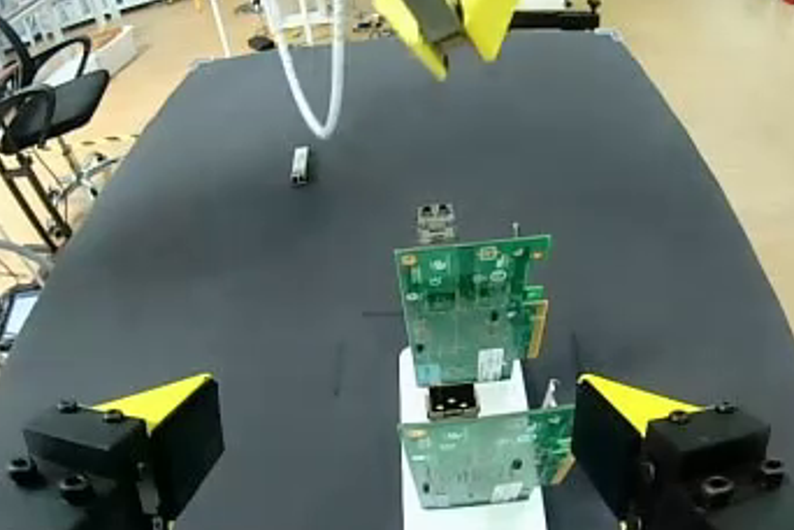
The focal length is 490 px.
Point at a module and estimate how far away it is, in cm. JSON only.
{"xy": [474, 310], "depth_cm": 22.5}
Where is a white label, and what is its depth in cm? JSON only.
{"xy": [488, 361], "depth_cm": 25.6}
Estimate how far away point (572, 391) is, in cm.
28.9
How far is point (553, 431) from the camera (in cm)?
15.0
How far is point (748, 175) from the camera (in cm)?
151.3
